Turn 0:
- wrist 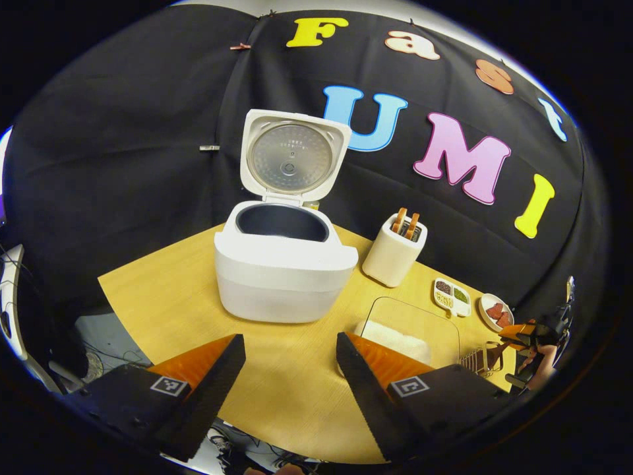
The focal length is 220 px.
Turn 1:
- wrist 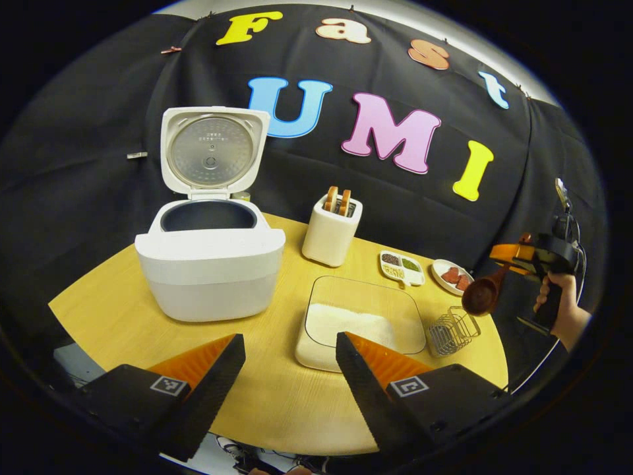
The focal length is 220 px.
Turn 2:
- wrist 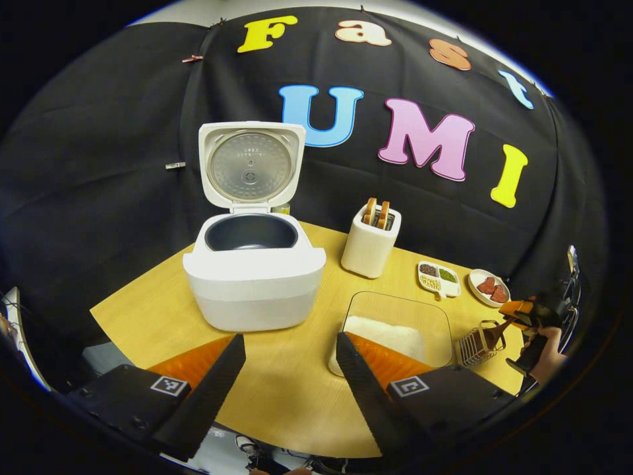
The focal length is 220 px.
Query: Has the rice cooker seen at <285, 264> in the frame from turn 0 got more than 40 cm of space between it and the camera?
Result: No.
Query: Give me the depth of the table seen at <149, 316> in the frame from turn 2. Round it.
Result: 33 cm.
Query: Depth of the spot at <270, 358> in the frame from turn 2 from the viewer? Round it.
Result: 32 cm.
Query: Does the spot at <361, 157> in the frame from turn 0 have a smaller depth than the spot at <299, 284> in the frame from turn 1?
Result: No.
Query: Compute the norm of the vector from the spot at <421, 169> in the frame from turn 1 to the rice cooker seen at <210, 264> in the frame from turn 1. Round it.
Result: 77 cm.
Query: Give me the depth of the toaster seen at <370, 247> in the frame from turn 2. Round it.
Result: 52 cm.
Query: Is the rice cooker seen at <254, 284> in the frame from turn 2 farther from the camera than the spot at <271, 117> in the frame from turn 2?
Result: No.
